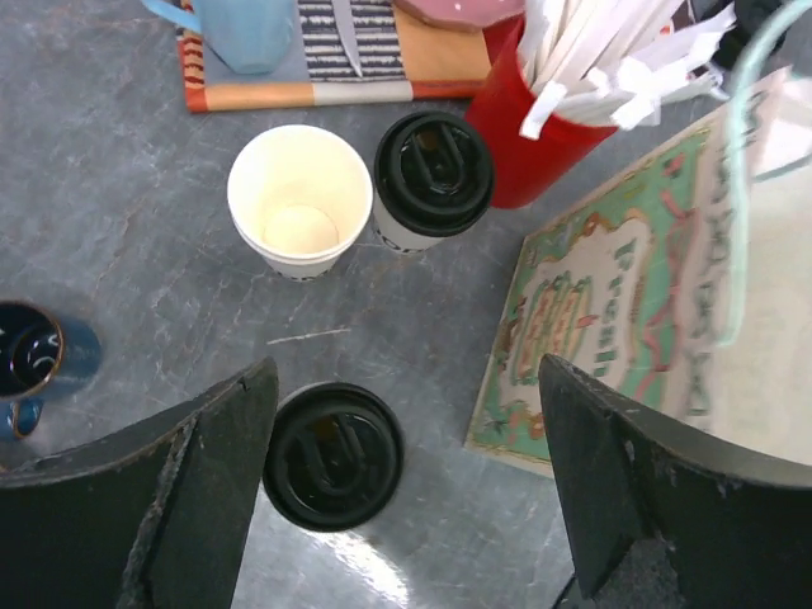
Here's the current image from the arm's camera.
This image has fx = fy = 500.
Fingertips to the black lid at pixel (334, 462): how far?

roughly 166 mm

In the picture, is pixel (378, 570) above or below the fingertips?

below

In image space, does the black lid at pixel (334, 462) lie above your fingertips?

no

